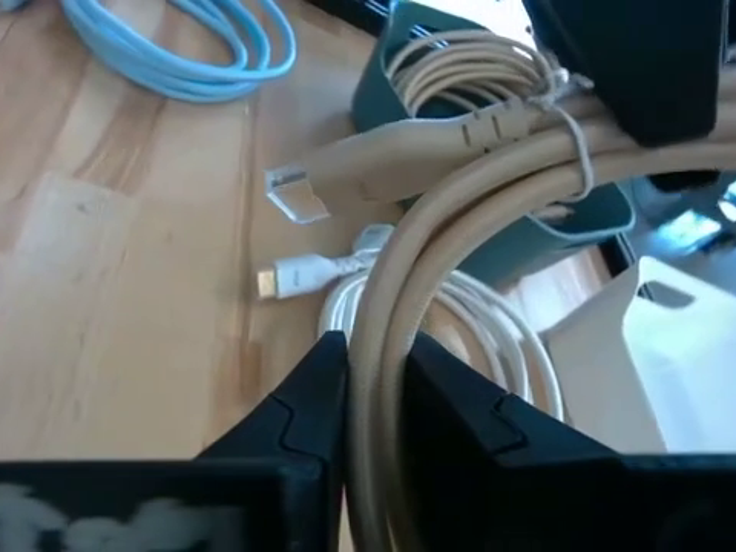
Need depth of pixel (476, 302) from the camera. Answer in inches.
11.9 inches
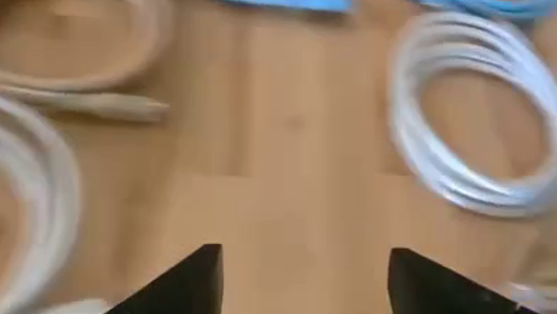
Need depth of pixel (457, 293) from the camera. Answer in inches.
3.1 inches
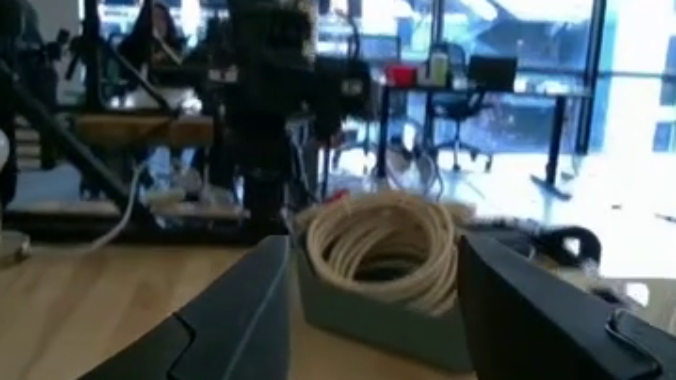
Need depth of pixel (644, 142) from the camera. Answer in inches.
174.8 inches
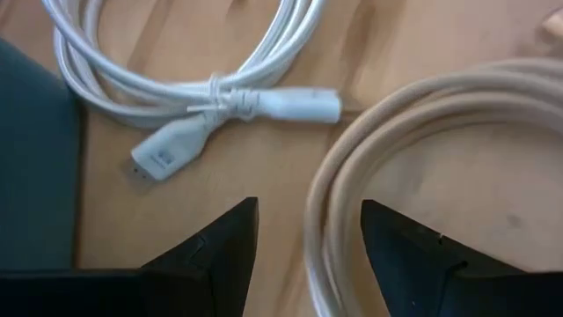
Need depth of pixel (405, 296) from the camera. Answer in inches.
2.9 inches
